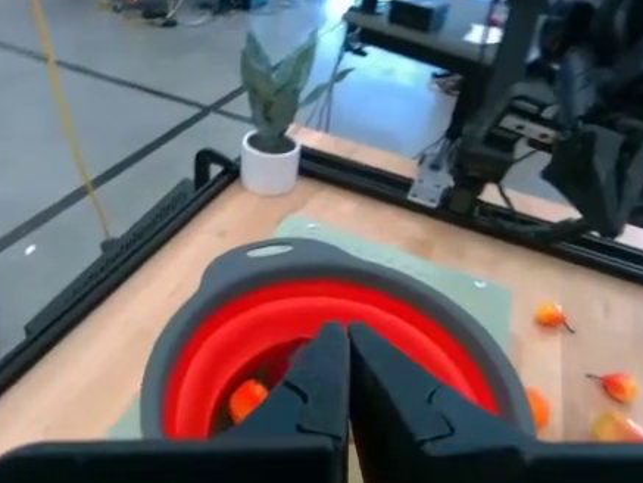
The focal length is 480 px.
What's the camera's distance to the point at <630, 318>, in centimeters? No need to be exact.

68 centimeters from the camera.

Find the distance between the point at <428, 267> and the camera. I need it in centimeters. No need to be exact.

Roughly 46 centimeters from the viewpoint.

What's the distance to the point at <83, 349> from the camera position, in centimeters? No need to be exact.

Maybe 50 centimeters.

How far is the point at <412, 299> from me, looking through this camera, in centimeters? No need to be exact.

32 centimeters, roughly.

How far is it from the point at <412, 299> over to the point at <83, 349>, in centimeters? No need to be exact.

Just about 38 centimeters.

